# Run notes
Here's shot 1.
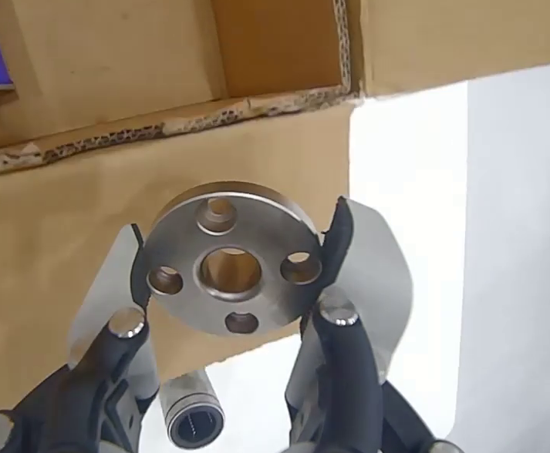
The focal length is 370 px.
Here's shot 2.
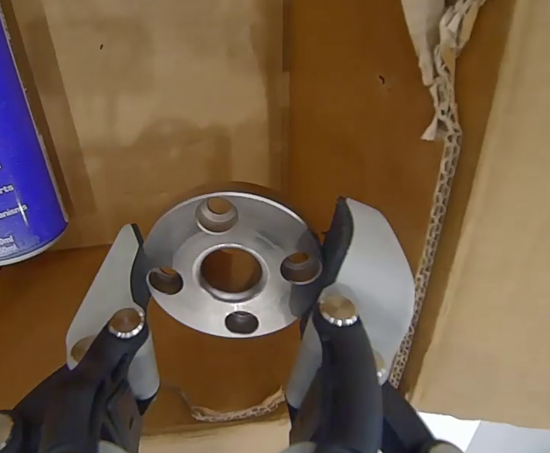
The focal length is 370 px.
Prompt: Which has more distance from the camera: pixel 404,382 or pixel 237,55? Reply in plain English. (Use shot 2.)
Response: Pixel 237,55 is farther.

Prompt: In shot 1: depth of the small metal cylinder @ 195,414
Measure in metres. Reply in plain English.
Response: It's about 0.323m away.

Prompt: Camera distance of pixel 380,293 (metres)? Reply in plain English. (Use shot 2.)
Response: Roughly 0.098m.

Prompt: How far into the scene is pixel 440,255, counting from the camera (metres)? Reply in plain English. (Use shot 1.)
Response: Roughly 0.468m.

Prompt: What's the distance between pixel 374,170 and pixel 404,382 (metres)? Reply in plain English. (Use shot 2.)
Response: I'd say 0.092m.

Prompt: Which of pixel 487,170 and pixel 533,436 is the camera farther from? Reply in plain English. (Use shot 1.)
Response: Pixel 533,436 lies farther out.

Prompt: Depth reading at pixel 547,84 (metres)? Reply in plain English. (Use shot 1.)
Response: About 1.463m.

